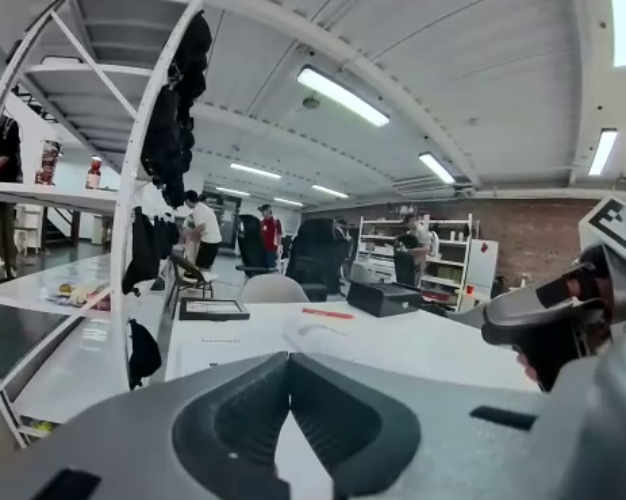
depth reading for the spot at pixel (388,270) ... 3.08 meters
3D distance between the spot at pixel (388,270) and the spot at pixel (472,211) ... 2.69 meters
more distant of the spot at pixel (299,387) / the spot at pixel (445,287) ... the spot at pixel (445,287)
